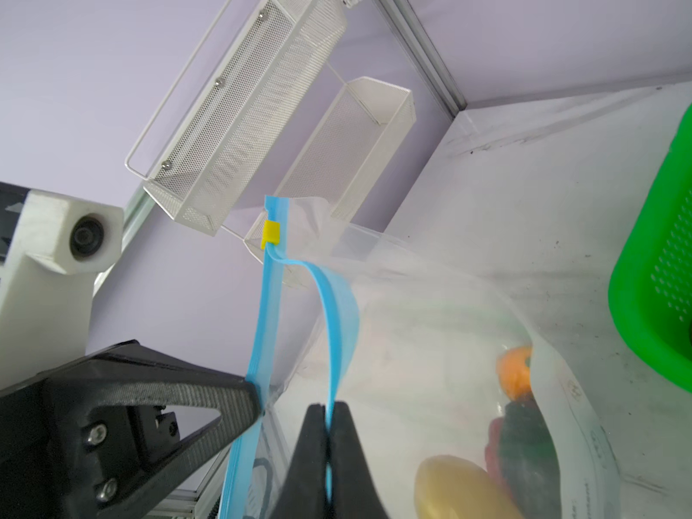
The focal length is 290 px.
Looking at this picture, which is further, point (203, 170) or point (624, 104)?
point (624, 104)

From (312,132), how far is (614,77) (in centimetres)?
45.0

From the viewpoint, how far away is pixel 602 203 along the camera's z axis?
0.364 meters

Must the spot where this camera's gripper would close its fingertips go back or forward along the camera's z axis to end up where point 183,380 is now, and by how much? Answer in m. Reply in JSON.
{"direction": "forward", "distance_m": 0.024}

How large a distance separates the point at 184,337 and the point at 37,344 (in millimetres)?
458

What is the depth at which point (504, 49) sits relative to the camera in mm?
496

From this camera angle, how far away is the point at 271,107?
13.82 inches

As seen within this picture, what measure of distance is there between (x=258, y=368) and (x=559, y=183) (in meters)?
0.452

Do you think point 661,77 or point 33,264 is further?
point 661,77

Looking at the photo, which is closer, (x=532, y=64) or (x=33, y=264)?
(x=33, y=264)

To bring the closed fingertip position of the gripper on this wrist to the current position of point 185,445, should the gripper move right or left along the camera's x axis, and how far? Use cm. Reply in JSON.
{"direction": "left", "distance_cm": 6.3}

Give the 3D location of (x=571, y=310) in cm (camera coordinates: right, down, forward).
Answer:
(24.3, 5.1, 33.7)

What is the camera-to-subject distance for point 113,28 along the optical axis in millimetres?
353

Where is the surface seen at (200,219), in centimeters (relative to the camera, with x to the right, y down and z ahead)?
(-18.1, -4.6, 34.7)

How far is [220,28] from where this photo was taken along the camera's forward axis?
1.330 ft

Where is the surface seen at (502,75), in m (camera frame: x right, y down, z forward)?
(0.281, -0.313, 0.541)

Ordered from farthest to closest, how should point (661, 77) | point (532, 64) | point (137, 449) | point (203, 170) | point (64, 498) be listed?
point (532, 64) > point (661, 77) > point (203, 170) > point (137, 449) > point (64, 498)

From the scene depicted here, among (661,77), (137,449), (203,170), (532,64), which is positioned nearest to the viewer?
(137,449)

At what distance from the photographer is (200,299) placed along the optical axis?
52.2 centimetres

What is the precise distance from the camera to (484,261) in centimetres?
43.4

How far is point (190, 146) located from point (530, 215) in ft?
1.637

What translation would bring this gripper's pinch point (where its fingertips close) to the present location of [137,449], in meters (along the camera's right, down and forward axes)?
(-0.087, 0.034, 0.033)

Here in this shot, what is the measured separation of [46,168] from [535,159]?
2.260ft

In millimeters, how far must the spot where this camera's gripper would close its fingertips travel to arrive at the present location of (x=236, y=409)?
47

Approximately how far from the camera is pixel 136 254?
17.53 inches

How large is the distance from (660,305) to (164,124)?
1.897 ft

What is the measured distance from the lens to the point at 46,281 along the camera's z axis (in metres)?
0.117
